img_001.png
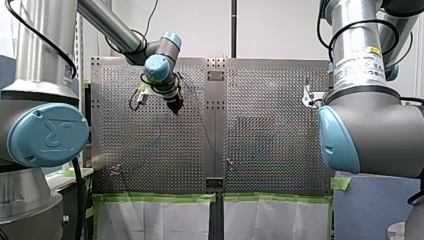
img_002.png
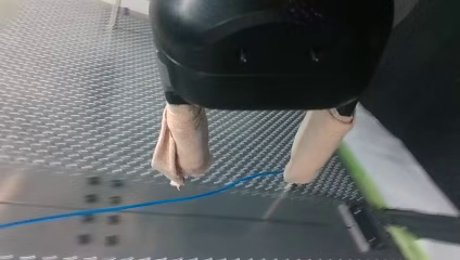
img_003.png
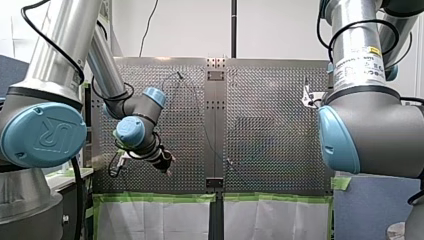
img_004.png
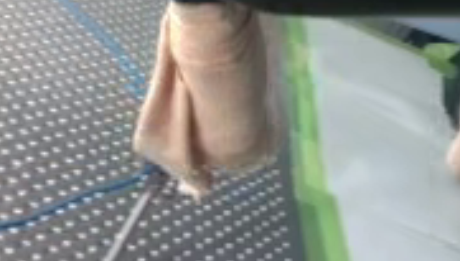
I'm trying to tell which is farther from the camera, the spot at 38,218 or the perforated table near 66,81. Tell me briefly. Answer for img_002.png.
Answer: The perforated table near 66,81.
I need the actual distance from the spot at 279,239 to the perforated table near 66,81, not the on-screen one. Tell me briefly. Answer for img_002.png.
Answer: Just about 45.3cm.
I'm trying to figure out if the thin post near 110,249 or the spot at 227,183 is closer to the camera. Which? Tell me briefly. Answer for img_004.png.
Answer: the thin post near 110,249
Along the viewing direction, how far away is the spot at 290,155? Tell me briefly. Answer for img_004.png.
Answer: 84.5cm.
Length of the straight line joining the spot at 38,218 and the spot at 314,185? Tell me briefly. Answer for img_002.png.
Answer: That's roughly 46.6cm.
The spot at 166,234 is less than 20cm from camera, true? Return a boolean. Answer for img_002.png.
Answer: False
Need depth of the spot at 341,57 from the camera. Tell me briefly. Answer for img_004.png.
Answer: Roughly 108.8cm from the viewpoint.
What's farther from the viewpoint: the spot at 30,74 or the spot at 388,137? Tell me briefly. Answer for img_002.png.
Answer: The spot at 388,137, it's more distant.
